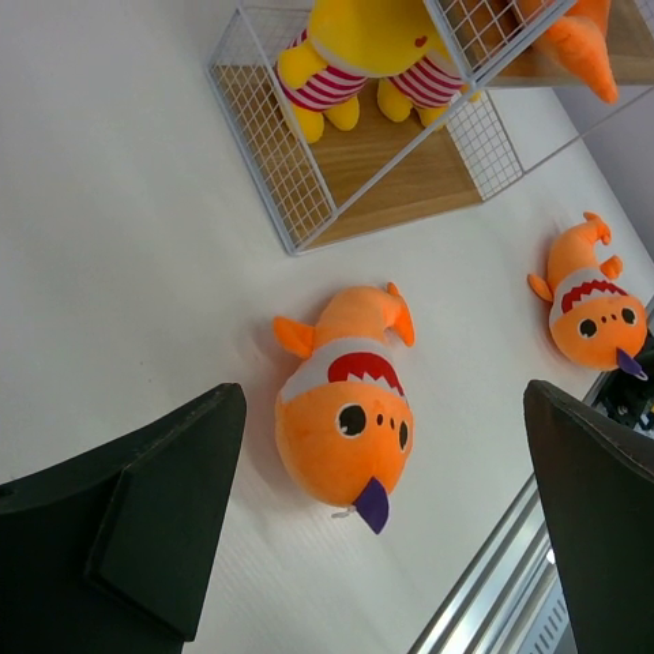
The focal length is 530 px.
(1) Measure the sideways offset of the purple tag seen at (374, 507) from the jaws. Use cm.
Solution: left by 0.5 cm
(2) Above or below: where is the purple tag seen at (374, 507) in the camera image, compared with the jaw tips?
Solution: below
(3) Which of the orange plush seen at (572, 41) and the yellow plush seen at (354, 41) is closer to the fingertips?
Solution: the orange plush
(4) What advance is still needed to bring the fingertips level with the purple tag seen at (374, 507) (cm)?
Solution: 6.0 cm
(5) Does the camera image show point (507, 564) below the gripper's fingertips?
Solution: yes
